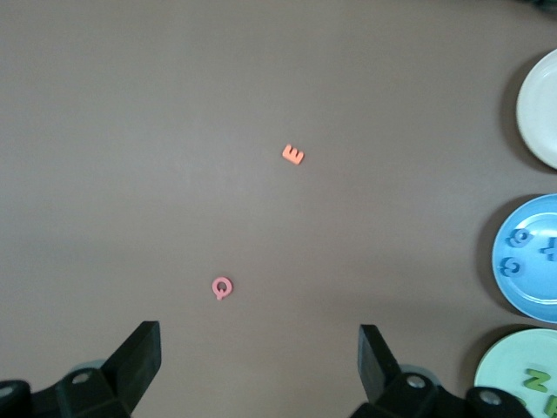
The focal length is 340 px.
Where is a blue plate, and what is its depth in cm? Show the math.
Location: (525, 247)
Edge pixels: (524, 204), (524, 313)
Span in pixels = 313 − 204 = 109 px
Physical span ≈ 16.7 cm
Depth = focal length × physical span ÷ span in pixels = 340 × 16.7 ÷ 109 = 52.1 cm
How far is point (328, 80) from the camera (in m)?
0.551
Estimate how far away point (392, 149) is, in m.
0.546
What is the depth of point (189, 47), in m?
0.567
